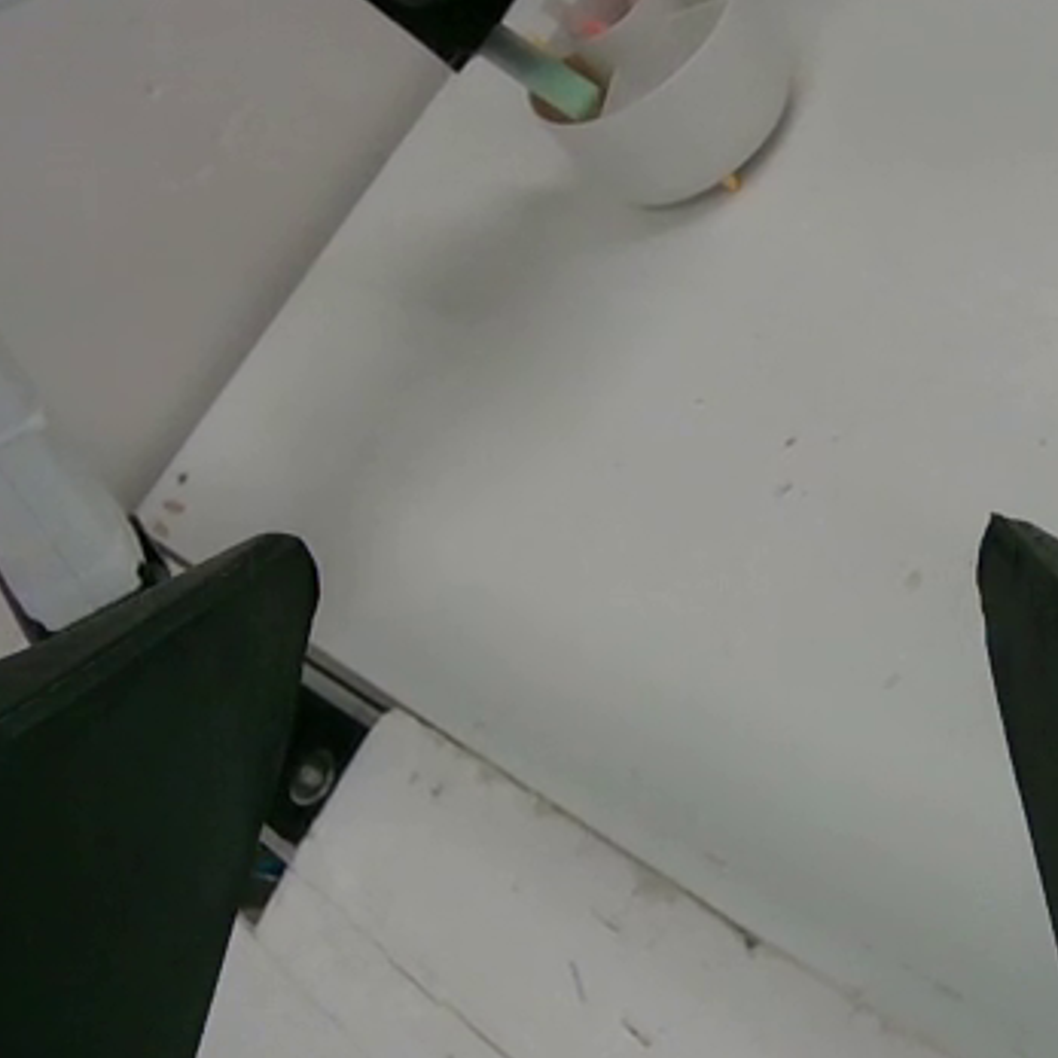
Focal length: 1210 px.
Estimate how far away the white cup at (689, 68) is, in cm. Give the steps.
Real size ≈ 14.0 cm
Edge pixels: (575, 164), (760, 9)
Apparent size = √((760 − 575)² + (164 − 9)²) = 241 px
Distance = focal length × real size / apparent size = 1210 × 14.0 / 241 = 70.3 cm
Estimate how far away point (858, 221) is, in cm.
66.5
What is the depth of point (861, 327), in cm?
62.0
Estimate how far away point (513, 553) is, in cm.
66.4
